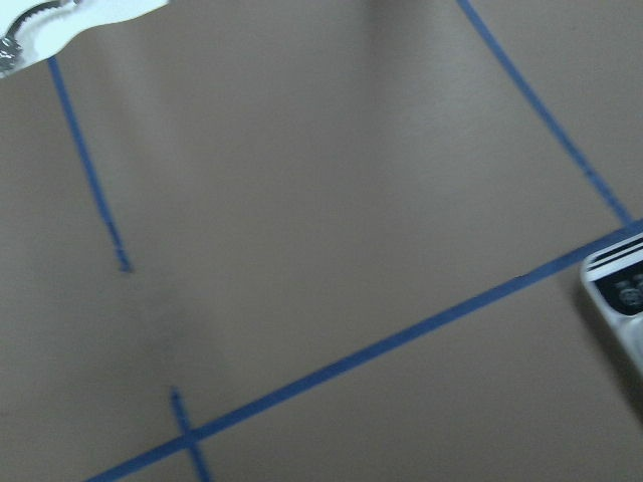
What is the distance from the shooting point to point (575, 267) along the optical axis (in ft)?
1.20

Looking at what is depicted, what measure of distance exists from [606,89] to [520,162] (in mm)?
103

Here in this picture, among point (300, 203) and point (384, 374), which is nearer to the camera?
point (384, 374)

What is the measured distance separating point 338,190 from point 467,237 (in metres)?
0.11

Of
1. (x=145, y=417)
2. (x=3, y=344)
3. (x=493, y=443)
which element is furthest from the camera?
(x=3, y=344)

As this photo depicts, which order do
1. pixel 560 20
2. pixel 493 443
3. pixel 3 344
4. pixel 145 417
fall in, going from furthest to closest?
1. pixel 560 20
2. pixel 3 344
3. pixel 145 417
4. pixel 493 443

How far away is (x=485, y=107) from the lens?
409 mm

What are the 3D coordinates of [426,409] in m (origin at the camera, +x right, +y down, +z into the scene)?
(0.078, 0.124, 0.349)

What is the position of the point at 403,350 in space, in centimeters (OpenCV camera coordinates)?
(6.3, 8.3, 36.2)

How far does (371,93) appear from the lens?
0.42m

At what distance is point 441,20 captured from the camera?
0.43 metres

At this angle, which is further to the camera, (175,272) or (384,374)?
(175,272)

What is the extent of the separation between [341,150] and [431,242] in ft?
0.37

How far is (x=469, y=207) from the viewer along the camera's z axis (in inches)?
15.29

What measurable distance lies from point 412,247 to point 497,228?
71 millimetres

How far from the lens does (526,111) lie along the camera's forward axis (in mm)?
406

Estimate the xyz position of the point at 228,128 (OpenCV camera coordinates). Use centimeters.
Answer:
(-8.5, -10.5, 42.4)

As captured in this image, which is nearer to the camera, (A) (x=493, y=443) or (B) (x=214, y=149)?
(A) (x=493, y=443)

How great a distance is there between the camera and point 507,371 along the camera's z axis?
13.85 inches

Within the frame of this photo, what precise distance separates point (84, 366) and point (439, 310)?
290 mm

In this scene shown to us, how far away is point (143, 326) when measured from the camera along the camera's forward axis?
384mm

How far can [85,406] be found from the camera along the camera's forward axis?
0.37 meters

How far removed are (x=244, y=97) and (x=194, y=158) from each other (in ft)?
0.24
